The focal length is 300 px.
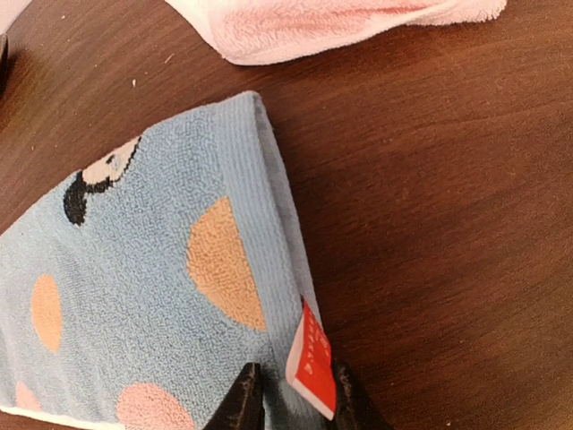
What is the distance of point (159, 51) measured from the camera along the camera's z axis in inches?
5.30

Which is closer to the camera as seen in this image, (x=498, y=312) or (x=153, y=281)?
(x=498, y=312)

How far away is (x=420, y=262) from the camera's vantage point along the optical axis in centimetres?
9.2

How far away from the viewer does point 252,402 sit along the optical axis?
73mm

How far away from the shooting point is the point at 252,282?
0.096 metres

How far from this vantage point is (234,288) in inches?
3.86

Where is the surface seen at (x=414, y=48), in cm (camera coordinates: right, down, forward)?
(4.9, -6.5, 10.1)

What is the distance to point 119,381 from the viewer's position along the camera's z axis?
4.29 inches

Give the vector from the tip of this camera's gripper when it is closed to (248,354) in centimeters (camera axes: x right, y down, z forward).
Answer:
(-1.6, -0.6, 0.4)

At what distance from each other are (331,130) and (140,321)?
10.7 cm

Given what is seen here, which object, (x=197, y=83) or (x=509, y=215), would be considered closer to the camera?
(x=509, y=215)

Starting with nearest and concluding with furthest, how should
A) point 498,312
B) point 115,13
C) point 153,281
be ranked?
point 498,312, point 153,281, point 115,13

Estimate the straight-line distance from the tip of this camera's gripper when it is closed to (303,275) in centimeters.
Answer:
3.5

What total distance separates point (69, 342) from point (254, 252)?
4.76 inches

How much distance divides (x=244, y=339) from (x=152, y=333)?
0.042m

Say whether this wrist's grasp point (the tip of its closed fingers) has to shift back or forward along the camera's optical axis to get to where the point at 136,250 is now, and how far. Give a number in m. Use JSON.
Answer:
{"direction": "forward", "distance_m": 0.017}

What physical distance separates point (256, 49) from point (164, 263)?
0.292ft

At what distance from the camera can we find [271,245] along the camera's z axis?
0.303ft

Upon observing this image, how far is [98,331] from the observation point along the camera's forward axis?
0.114m

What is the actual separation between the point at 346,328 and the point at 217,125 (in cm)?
7.9

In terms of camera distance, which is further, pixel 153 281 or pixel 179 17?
pixel 179 17

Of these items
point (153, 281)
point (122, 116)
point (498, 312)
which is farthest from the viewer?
point (122, 116)

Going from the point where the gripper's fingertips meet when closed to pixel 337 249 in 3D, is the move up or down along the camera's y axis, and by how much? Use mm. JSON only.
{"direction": "up", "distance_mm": 42}

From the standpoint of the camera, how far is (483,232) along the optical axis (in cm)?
8.8

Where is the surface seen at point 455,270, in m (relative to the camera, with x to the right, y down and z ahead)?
(0.054, 0.019, 0.089)

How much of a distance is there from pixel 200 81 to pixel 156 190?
0.056 metres

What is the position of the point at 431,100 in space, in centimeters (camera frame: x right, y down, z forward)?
(5.1, -4.1, 9.7)
